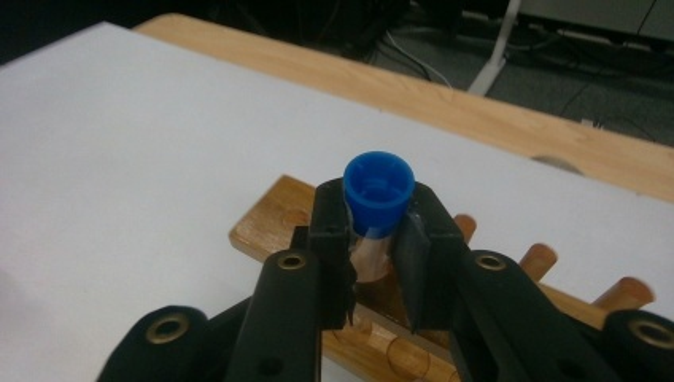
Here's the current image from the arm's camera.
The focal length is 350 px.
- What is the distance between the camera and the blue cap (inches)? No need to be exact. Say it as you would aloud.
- three inches
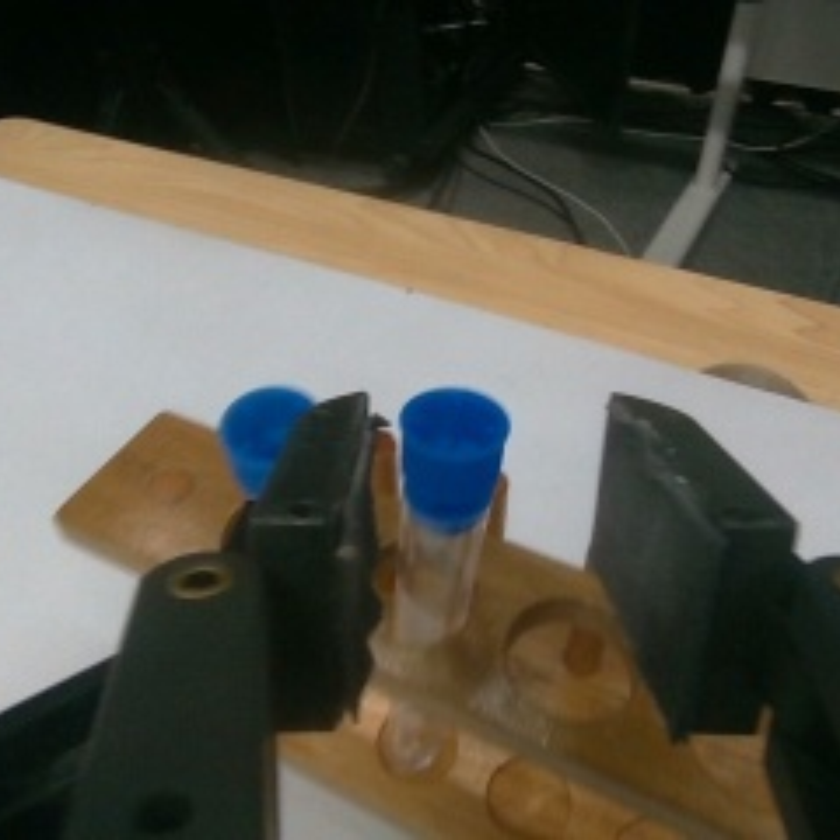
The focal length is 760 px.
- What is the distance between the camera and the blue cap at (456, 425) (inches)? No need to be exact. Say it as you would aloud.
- five inches
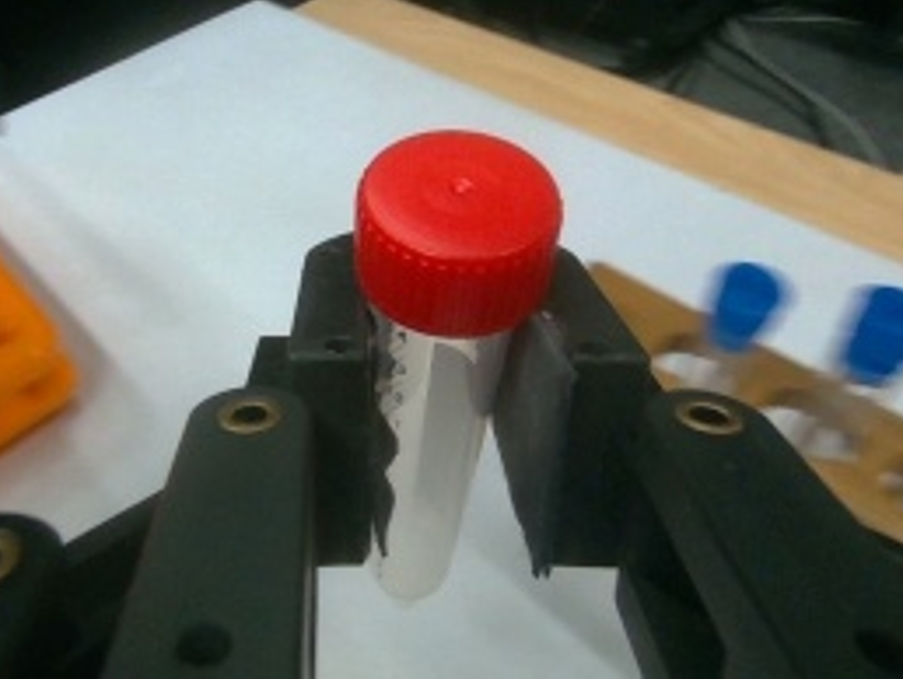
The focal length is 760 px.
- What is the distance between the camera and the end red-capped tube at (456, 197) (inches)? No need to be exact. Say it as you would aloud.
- three inches
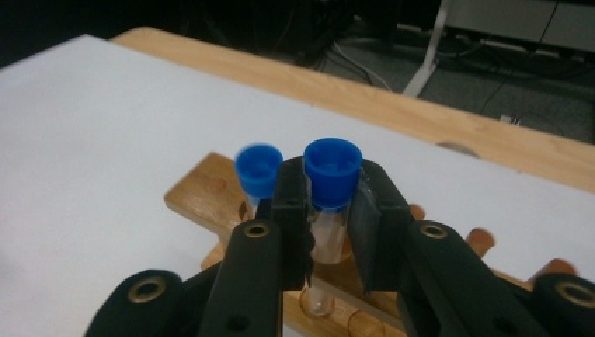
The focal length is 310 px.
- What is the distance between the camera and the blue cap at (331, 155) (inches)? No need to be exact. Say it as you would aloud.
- three inches
